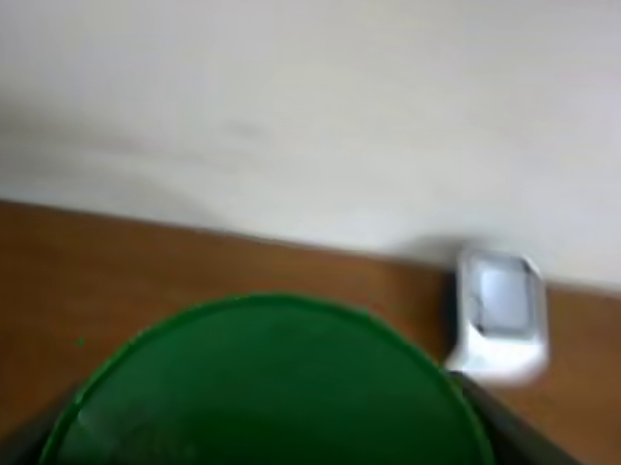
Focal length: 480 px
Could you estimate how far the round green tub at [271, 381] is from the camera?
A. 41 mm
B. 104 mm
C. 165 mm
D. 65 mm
D. 65 mm
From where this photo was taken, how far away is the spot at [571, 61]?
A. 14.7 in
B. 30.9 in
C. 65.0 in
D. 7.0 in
A. 14.7 in
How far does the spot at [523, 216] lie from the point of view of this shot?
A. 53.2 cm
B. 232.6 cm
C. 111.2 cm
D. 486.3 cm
A. 53.2 cm
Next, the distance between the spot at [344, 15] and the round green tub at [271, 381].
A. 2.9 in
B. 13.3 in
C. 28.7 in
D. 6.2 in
B. 13.3 in
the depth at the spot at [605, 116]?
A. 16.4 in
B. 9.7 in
A. 16.4 in
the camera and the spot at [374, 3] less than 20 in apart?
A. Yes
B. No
A. Yes
